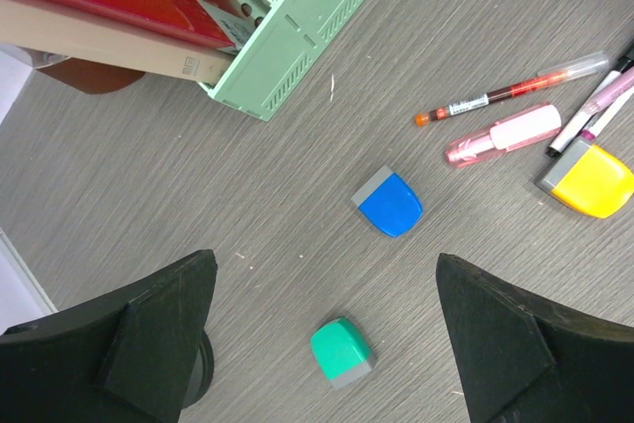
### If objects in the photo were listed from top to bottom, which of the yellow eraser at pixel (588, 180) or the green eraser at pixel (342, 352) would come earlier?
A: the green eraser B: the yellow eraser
B

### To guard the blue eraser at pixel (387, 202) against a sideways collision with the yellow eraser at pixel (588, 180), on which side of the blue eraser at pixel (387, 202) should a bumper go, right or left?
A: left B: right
B

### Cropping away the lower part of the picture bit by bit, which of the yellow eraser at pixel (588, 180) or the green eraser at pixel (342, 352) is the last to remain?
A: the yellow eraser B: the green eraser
A

